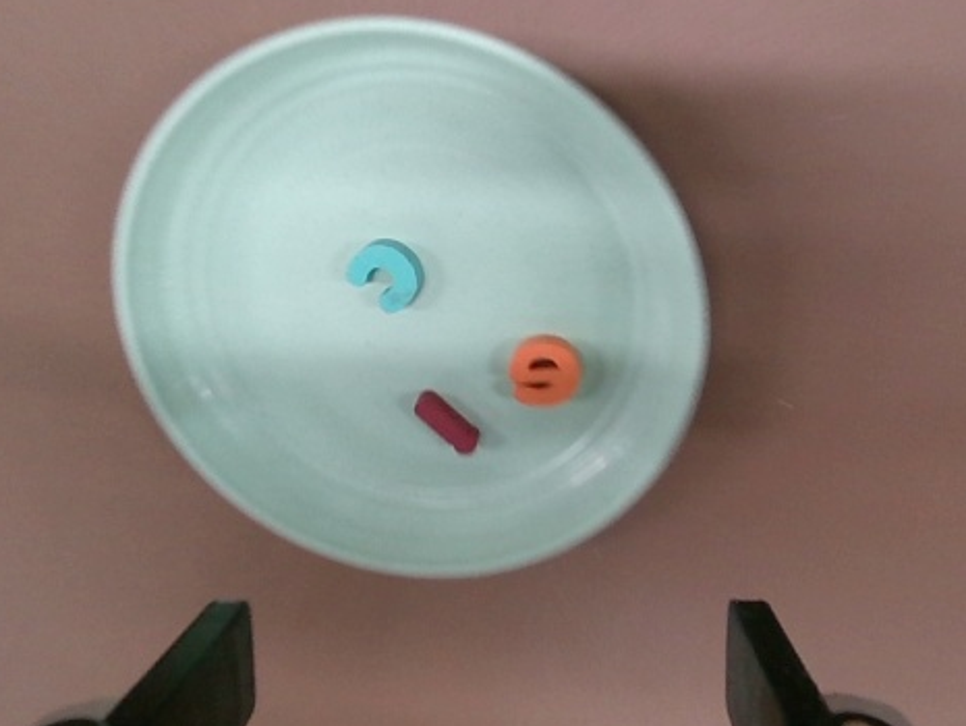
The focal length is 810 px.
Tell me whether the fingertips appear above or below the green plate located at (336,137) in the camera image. below
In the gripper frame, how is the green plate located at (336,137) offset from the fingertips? left by 5.7 centimetres, up by 11.1 centimetres, forward by 10.8 centimetres
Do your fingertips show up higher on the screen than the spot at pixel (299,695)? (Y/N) Y
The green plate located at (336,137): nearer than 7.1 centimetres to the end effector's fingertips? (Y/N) N
